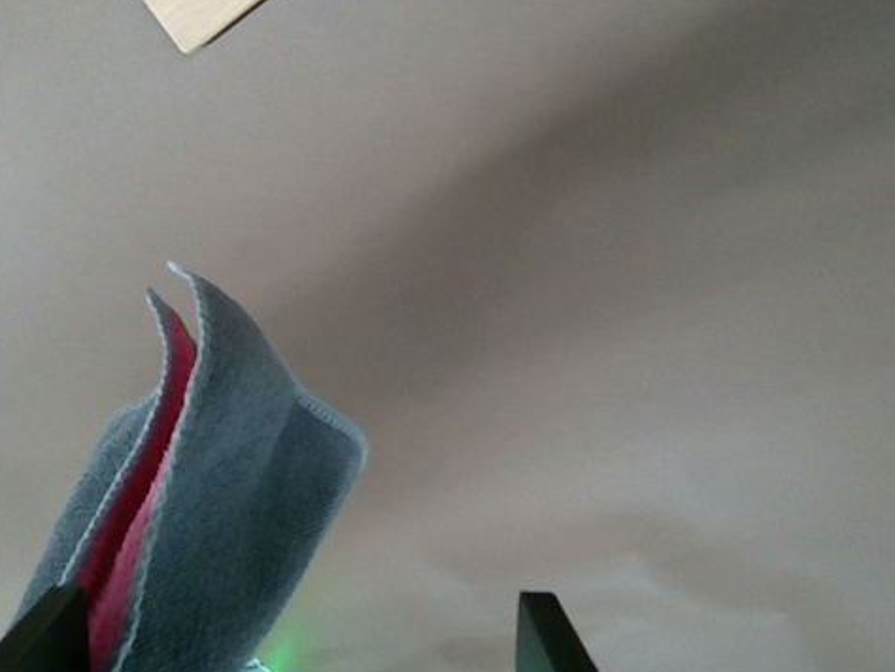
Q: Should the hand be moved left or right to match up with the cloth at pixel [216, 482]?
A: left
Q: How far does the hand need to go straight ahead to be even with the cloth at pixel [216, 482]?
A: 11 mm
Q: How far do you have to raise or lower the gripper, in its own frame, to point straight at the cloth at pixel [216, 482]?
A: 25 mm up
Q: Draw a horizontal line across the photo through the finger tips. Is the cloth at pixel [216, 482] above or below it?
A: above
